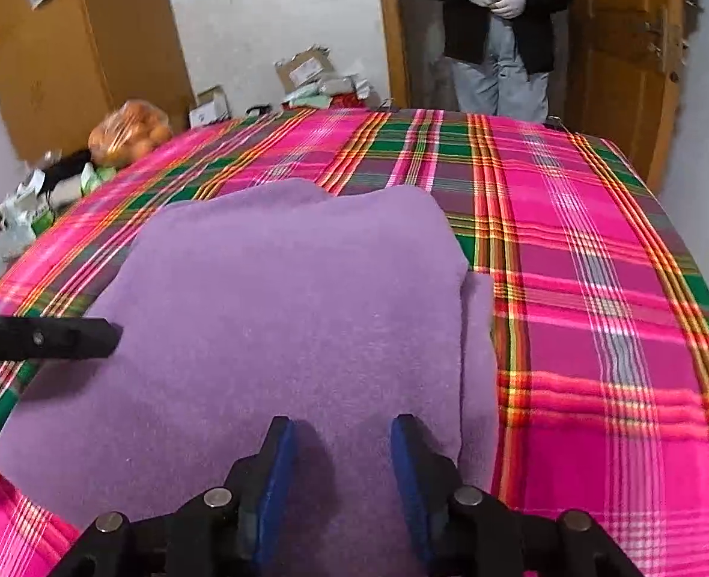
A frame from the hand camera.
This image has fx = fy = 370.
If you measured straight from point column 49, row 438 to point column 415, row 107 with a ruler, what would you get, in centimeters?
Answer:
Looks like 187.4 cm.
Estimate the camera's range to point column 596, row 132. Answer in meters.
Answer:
1.057 m from the camera.
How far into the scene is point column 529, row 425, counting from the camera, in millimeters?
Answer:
I'd say 133 mm.
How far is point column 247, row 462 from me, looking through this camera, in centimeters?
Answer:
The camera is 8.5 cm from point column 247, row 462.
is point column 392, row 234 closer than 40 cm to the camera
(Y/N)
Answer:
Y
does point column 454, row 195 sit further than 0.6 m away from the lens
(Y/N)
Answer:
N
